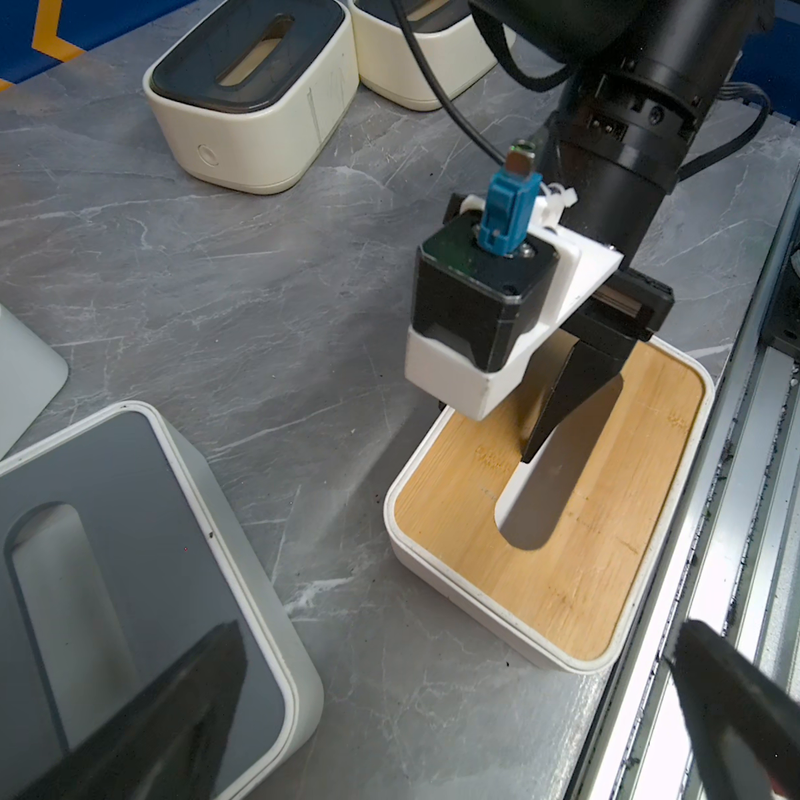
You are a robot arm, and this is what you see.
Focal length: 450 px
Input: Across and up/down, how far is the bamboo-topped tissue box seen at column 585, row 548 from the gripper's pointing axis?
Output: right 0.058 meters and down 0.069 meters
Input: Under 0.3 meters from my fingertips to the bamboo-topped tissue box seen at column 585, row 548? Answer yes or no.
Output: yes
